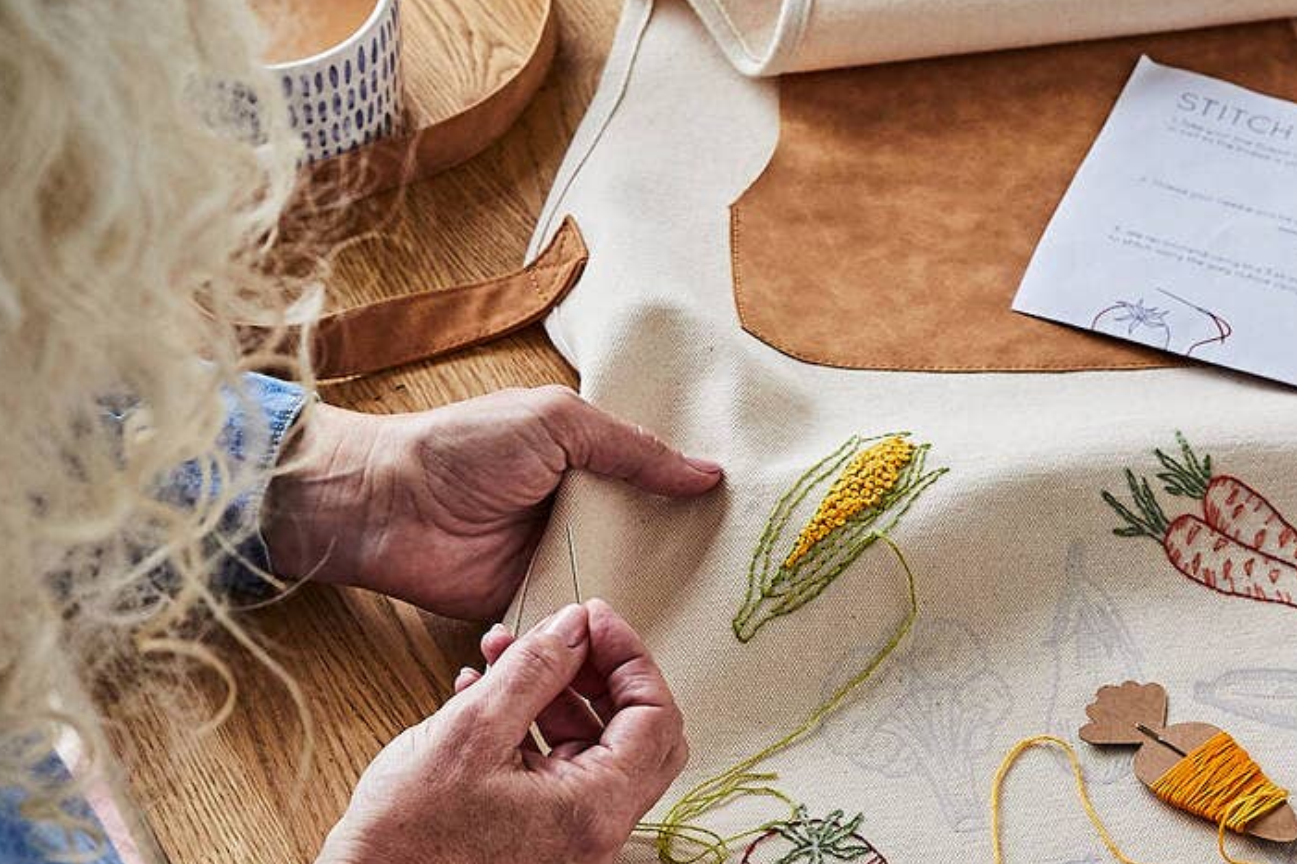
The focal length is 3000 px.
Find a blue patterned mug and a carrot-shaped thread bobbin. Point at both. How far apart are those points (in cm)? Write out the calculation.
Blue patterned mug: pixel (332, 60), depth: about 119.9 cm
Carrot-shaped thread bobbin: pixel (1192, 765), depth: about 111.6 cm
Difference across the image: about 43.7 cm
Depth difference = 119.9 - 111.6 = 8.3 cm
Straight-line distance = sqrt(difference across the image^2 + depth difference^2) = sqrt(43.7^2 + 8.3^2) = 44.5 cm
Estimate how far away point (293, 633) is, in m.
1.159
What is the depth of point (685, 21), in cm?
131.0
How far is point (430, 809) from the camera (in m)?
1.062
